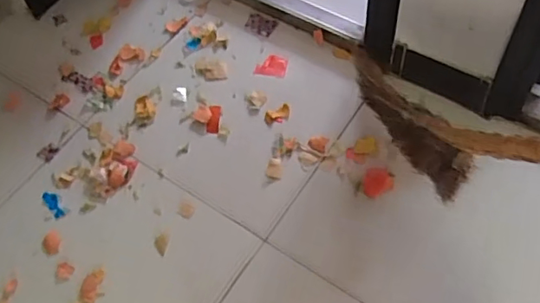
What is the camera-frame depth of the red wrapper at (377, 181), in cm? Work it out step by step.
Opposite edges: (361, 183), (394, 183)
True size across the view: about 8.2 cm
Apparent size = 394 - 361 = 33 px
Focal length: about 550 px
Depth = focal length * true size / apparent size = 550 * 8.2 / 33 = 136.7 cm
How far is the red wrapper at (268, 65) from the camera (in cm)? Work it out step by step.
Opposite edges: (256, 66), (287, 66)
True size across the view: about 9.1 cm
Apparent size = 287 - 256 = 31 px
Depth = focal length * true size / apparent size = 550 * 9.1 / 31 = 161.5 cm
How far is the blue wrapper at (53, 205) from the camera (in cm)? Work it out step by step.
Opposite edges: (47, 191), (58, 219)
True size across the view: about 7.5 cm
Apparent size = sqrt((58 - 47)^2 + (219 - 191)^2) = 30 px
Depth = focal length * true size / apparent size = 550 * 7.5 / 30 = 137.5 cm
